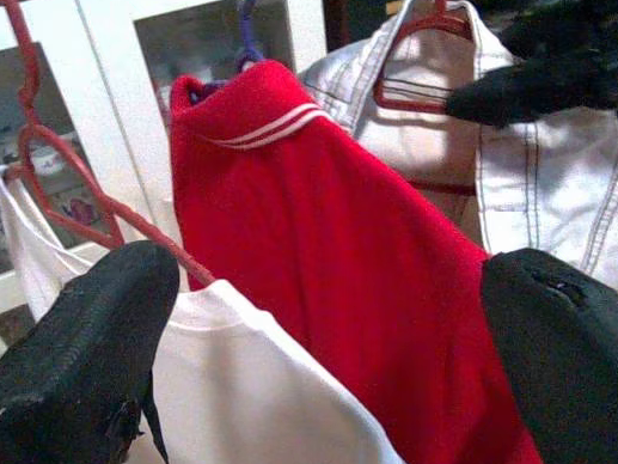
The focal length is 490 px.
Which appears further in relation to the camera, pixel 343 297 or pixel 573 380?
pixel 343 297

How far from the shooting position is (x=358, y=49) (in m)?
0.312

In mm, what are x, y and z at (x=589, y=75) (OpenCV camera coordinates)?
(133, -74, 234)

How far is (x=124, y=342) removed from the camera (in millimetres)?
73

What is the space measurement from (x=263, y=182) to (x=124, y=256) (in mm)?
176

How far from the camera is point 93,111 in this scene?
65.3 cm

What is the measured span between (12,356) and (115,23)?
26.12 inches

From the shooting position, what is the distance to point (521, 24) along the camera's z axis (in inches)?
10.81

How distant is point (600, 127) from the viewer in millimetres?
269

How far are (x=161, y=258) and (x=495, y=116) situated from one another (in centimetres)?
22.1

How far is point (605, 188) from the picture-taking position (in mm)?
268

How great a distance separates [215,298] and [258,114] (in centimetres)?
9.6

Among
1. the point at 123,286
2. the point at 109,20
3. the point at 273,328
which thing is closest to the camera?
the point at 123,286

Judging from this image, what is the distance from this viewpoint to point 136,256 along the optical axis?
8.5cm

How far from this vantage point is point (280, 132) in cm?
23.5

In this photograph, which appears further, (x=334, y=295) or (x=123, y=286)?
(x=334, y=295)

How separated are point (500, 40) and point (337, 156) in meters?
0.131

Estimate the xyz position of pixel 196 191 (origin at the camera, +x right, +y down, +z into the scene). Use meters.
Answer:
(-0.068, -0.024, 0.285)

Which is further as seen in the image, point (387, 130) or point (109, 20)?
point (109, 20)

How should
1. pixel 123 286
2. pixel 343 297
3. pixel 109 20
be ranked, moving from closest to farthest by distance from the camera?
1. pixel 123 286
2. pixel 343 297
3. pixel 109 20

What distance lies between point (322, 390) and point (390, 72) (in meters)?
0.219

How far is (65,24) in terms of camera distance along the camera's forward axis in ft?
1.930

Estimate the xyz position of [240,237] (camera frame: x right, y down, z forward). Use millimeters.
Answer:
(-41, 3, 283)
